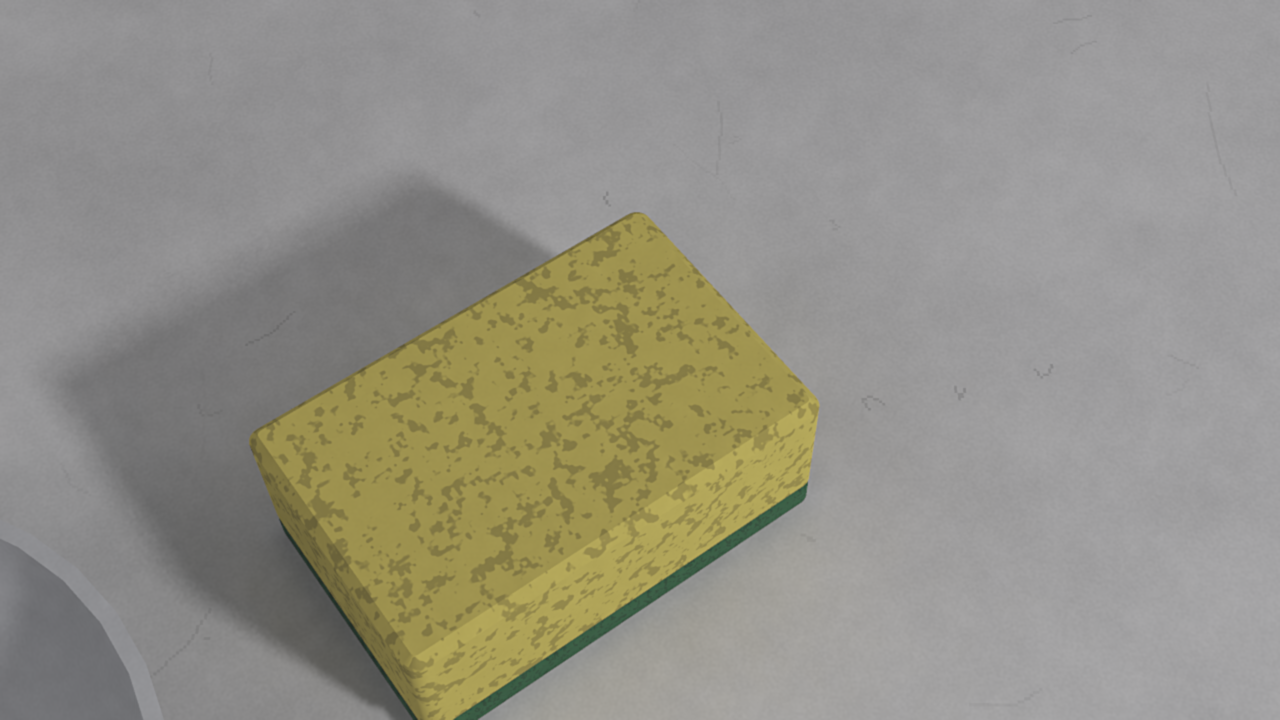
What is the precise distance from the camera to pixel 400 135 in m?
0.386

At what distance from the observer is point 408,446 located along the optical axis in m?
0.300

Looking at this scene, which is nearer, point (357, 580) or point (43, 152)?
point (357, 580)

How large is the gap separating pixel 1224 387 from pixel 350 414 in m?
0.176

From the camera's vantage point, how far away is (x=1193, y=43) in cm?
39.9

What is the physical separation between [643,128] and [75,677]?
6.77 inches

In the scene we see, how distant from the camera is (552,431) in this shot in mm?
302

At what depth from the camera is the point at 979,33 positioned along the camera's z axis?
0.402 m

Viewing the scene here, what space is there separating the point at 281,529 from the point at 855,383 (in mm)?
119

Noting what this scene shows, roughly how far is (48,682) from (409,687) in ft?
0.218

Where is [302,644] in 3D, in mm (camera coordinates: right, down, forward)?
(-63, 53, 318)

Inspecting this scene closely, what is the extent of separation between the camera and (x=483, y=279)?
1.195ft

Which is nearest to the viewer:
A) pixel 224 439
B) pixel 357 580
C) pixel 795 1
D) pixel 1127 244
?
pixel 357 580

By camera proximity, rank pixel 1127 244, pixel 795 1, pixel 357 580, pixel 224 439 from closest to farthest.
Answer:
pixel 357 580, pixel 224 439, pixel 1127 244, pixel 795 1

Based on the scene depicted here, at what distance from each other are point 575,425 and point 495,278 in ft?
0.233

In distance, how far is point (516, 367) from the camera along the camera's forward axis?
30.9 centimetres

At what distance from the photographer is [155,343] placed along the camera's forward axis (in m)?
0.356

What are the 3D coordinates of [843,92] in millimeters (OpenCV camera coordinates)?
(47, -62, 392)

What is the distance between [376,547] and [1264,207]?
0.210 m

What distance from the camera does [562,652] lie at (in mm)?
311

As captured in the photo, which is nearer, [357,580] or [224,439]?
[357,580]

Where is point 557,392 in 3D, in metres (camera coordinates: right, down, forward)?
(-0.015, 0.006, 0.306)

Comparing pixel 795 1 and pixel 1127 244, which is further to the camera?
pixel 795 1
